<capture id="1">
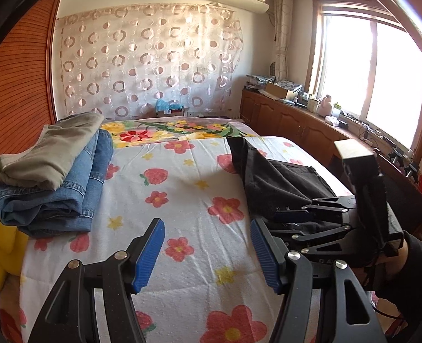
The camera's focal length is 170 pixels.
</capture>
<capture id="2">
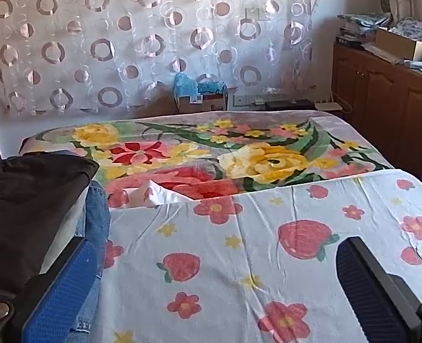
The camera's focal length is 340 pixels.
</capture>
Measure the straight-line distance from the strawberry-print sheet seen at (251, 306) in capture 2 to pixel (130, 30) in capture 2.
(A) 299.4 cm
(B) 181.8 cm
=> B
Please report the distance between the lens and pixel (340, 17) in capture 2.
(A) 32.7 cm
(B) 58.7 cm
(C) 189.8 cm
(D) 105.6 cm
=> C
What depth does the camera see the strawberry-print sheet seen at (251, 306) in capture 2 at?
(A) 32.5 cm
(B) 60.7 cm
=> A
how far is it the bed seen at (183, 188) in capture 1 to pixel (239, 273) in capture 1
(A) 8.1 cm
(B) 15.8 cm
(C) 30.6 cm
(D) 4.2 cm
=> B
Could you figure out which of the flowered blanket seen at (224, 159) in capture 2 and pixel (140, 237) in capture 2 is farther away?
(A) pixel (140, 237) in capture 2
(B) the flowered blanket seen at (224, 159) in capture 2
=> B
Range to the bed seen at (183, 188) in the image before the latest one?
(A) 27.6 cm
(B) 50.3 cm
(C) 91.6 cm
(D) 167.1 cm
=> A
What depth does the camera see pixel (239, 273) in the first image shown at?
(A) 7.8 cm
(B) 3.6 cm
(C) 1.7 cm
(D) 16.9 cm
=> D
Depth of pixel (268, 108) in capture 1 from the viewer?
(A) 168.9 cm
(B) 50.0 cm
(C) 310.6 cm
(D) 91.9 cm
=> A
